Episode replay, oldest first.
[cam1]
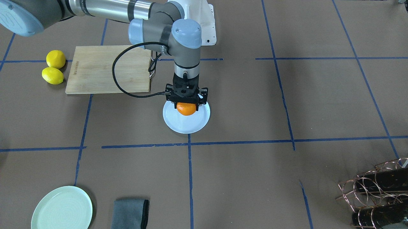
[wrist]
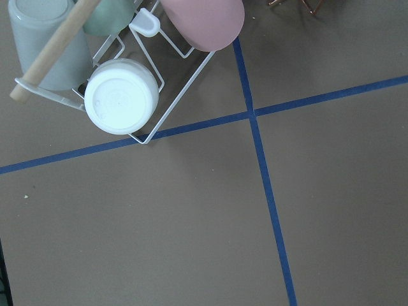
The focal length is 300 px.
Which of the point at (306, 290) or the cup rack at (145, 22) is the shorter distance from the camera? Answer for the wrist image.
the cup rack at (145, 22)
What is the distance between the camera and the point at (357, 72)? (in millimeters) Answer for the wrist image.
approximately 390 mm
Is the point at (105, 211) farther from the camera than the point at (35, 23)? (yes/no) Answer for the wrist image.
yes
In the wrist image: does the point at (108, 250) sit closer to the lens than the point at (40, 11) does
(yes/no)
no
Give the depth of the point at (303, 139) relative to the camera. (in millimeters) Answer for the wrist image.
approximately 397 mm
